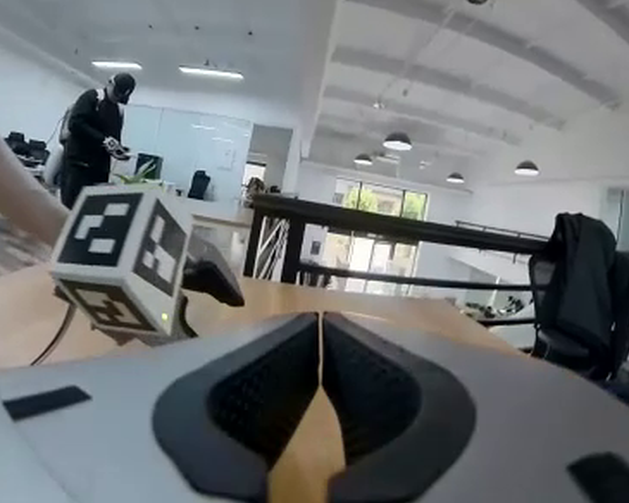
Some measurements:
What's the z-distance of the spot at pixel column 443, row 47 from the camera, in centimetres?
299.3
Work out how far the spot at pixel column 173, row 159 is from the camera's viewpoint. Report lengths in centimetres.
519.9
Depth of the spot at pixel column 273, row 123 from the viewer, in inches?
205.8
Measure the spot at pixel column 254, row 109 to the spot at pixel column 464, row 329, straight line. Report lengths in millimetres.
5787
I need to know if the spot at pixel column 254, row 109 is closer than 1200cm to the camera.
Yep
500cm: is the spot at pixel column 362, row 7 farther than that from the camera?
Nope
